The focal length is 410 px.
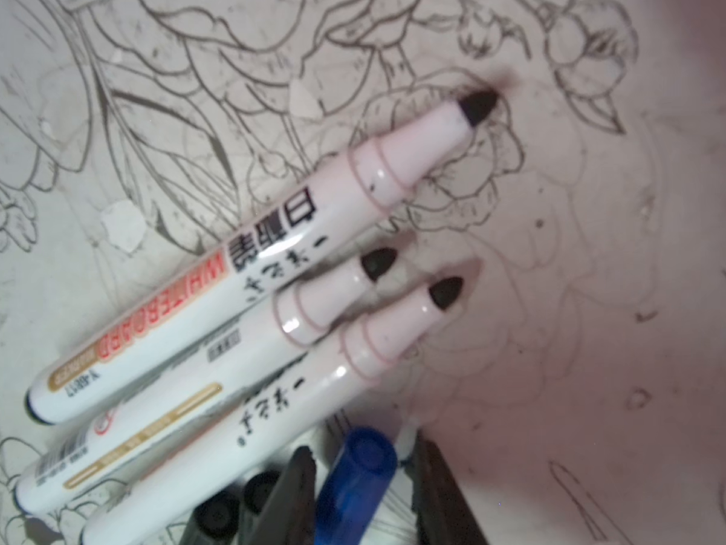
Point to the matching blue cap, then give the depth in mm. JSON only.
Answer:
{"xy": [350, 511], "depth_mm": 95}

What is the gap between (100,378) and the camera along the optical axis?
0.095 metres

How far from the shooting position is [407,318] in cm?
7.9

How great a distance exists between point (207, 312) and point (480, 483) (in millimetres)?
71

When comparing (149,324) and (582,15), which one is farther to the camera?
(149,324)

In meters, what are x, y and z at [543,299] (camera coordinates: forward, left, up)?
(0.081, -0.035, -0.005)

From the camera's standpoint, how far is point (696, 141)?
67mm

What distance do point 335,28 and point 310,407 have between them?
0.227ft

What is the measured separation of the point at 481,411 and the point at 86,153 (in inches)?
4.07

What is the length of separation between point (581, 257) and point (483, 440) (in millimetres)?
44

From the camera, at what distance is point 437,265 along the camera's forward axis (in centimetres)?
8.3

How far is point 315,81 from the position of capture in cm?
7.5

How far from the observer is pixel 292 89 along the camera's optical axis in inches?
3.00

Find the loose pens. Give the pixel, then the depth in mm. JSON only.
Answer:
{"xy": [231, 336], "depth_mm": 87}

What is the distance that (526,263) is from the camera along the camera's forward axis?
79 mm

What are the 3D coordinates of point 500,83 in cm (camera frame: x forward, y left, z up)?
(6.9, -2.4, 3.1)

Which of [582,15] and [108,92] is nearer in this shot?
[582,15]

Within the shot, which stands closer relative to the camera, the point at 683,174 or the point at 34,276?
the point at 683,174

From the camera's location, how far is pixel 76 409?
0.101 m
